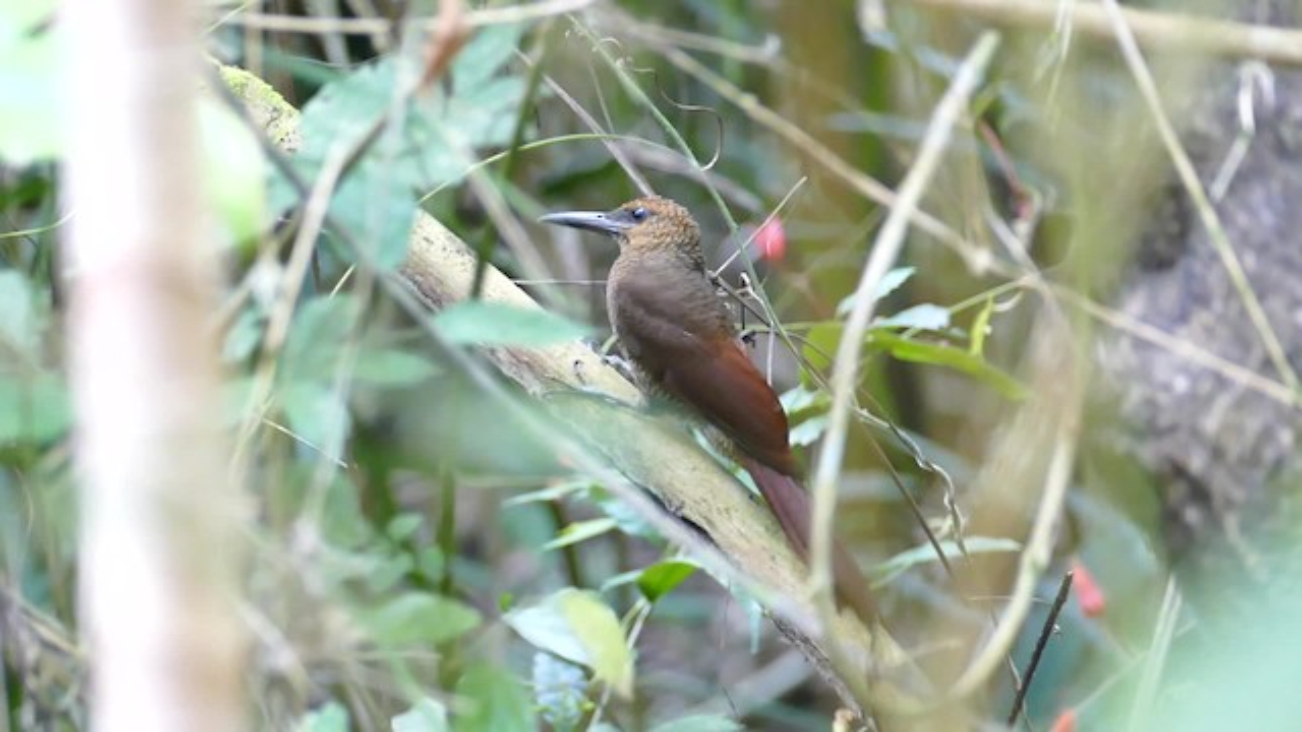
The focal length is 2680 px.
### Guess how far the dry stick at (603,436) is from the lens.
Maybe 1.29 m.

